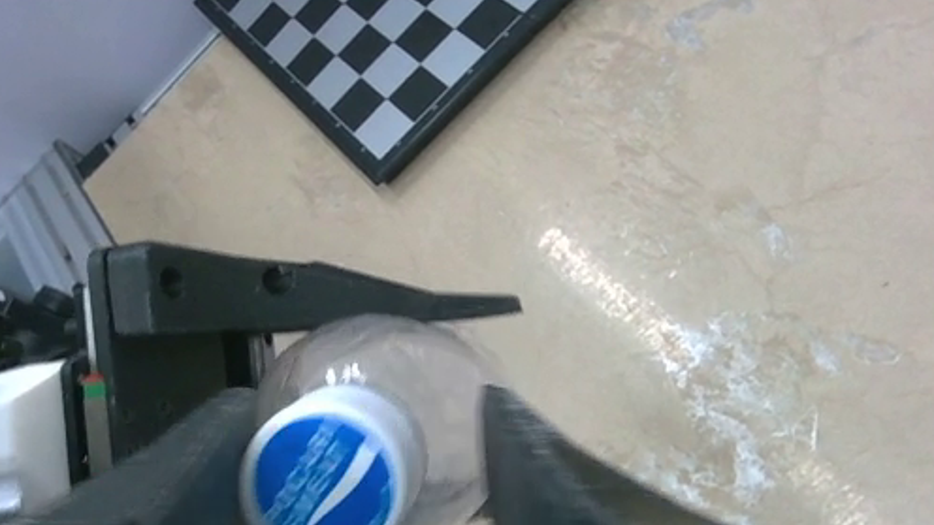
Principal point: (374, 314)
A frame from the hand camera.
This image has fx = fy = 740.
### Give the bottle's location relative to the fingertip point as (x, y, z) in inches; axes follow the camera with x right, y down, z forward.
(0.0, 0.2, -1.0)

